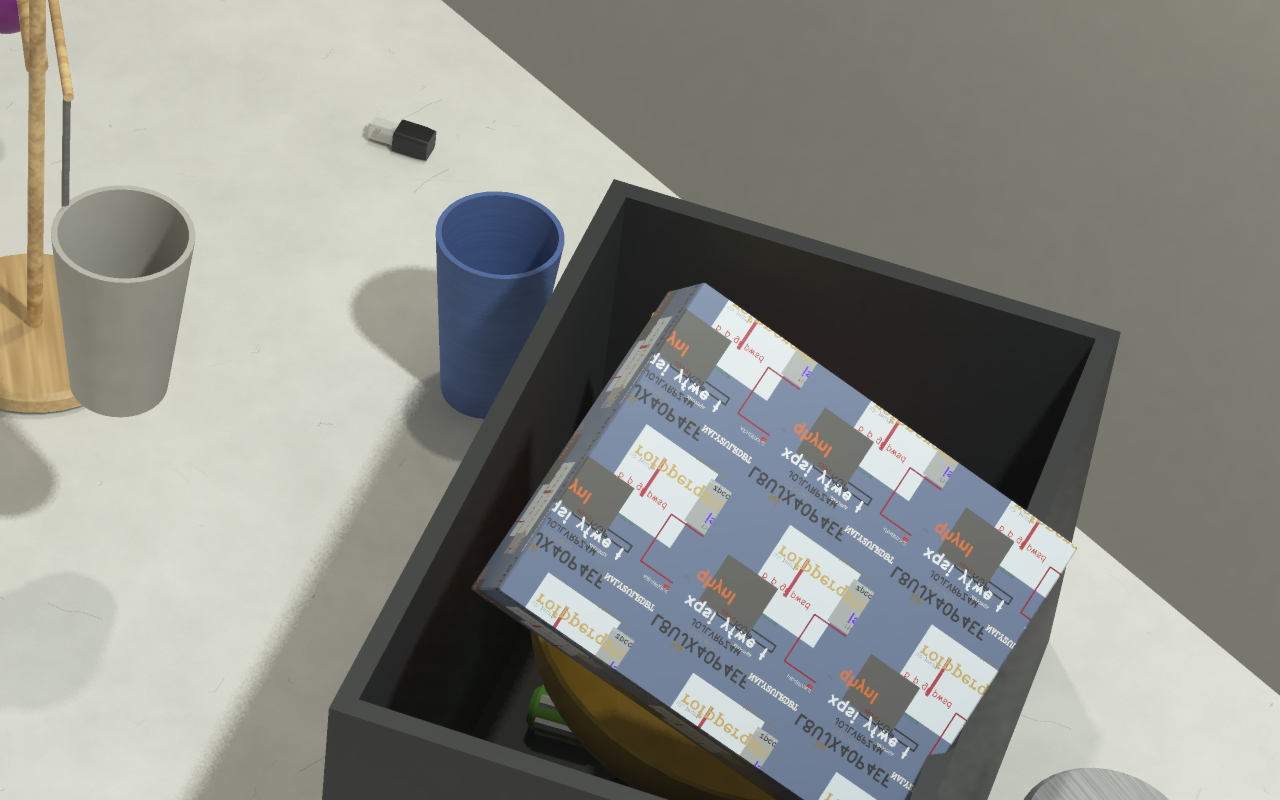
Could you tell me how far apart the plug at <404, 137> and the box at <773, 561> really are? Use m.
=> 0.65
Estimate the distance between the camera and the plug at <404, 137>. Use m.
=> 2.62
How far away from the viewer does the cup at <490, 290> sit? Use m.
=> 2.41
